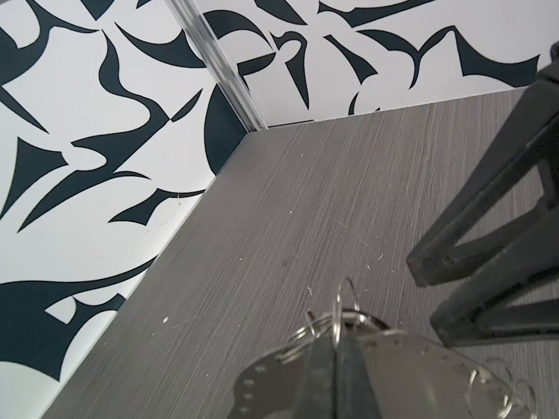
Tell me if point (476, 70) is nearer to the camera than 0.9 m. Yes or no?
Yes
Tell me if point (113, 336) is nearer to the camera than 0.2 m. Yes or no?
No
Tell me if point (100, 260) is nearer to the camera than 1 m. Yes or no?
Yes
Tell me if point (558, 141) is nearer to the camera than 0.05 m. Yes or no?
No
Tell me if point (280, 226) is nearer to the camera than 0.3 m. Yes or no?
No
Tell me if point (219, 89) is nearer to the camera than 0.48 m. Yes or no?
No
